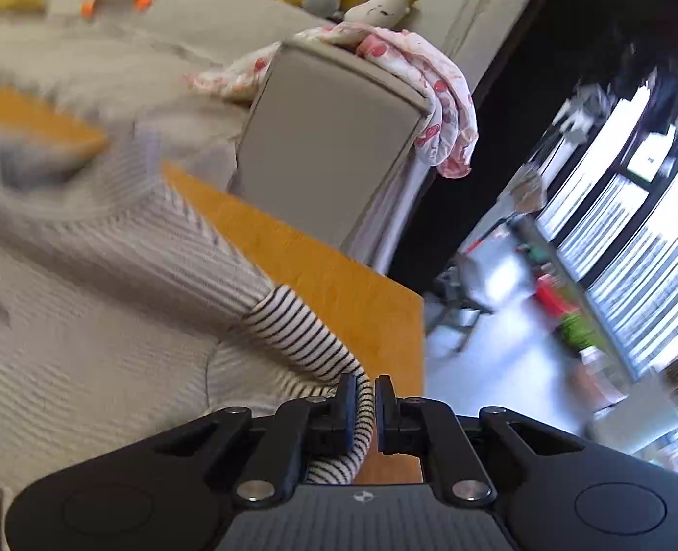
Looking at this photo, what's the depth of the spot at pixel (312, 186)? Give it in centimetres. 57 centimetres
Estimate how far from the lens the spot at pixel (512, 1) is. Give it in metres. 0.66 metres
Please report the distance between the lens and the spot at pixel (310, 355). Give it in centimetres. 15 centimetres
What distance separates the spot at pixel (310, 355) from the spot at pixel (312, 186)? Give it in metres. 0.45 metres
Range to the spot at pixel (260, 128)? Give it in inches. 21 inches
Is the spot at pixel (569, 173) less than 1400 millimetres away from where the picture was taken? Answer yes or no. no
